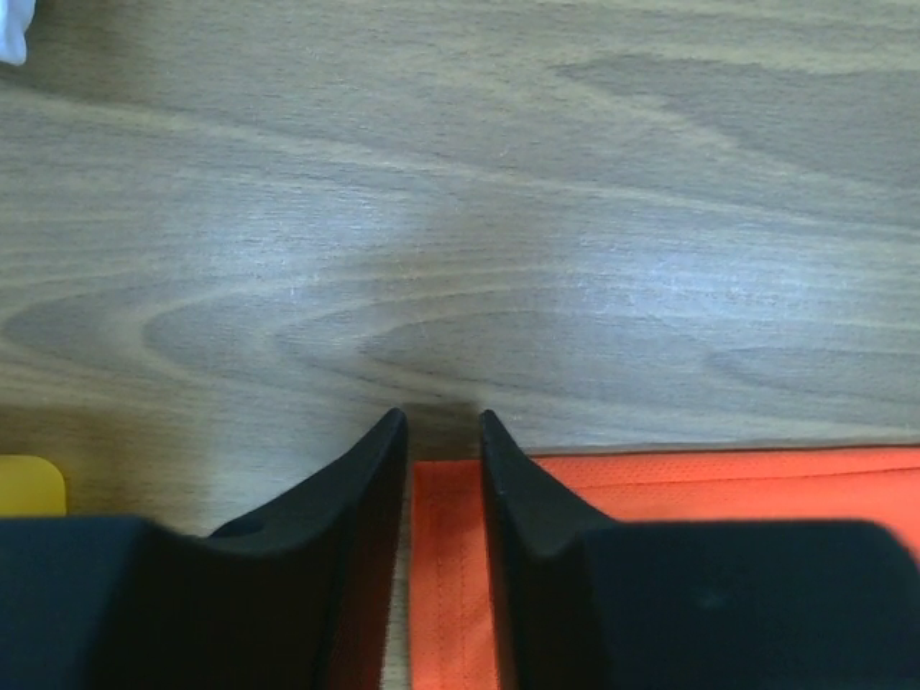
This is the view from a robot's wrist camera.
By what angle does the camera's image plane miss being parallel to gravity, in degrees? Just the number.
83
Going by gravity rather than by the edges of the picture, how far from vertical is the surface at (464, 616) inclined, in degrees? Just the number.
89
